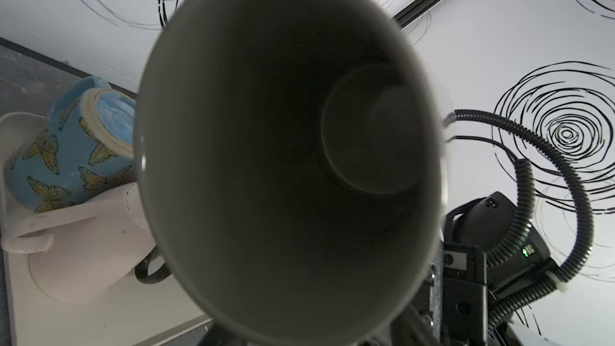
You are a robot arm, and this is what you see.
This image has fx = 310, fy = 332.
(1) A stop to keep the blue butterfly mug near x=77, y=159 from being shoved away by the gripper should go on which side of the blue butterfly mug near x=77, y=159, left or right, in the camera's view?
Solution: left
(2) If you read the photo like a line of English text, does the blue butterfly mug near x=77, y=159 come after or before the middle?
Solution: before
